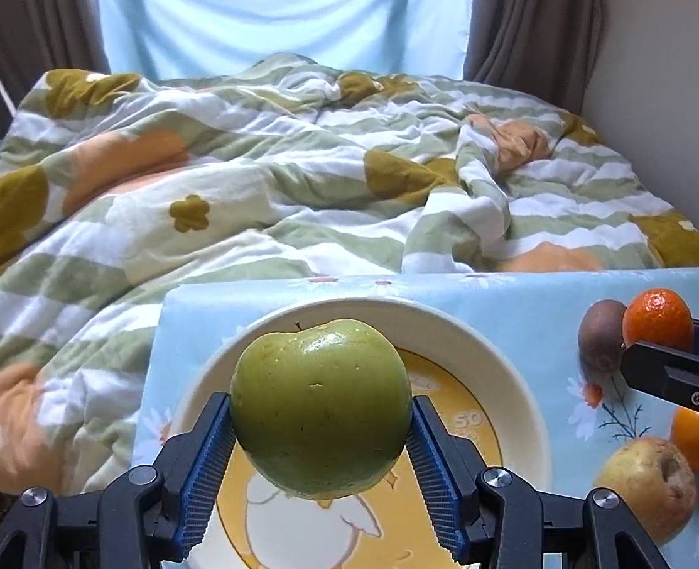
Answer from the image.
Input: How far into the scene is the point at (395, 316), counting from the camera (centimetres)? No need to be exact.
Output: Roughly 24 cm from the viewpoint.
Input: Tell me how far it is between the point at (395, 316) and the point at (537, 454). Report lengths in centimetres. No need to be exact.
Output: My estimate is 12 cm.
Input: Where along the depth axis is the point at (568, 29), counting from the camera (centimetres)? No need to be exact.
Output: Around 101 cm.
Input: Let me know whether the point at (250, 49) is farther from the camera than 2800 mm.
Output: nope
